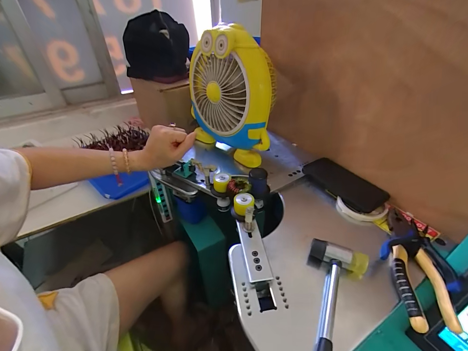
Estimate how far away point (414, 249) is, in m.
0.31
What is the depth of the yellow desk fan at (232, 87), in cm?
55.4
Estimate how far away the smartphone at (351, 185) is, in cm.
48.6
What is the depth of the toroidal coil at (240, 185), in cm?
44.7
